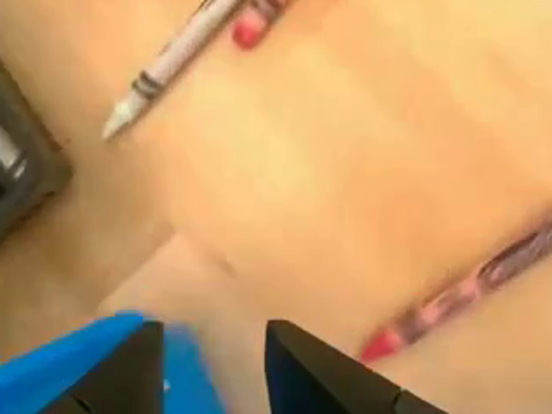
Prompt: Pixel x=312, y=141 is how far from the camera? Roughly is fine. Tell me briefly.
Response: Estimated at 18 cm.

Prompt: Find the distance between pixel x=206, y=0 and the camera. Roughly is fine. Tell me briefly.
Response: Roughly 18 cm from the viewpoint.

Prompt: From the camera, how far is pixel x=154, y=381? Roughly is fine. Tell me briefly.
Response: Its depth is about 8 cm.

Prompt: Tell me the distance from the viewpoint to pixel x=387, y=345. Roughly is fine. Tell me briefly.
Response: Somewhere near 18 cm.

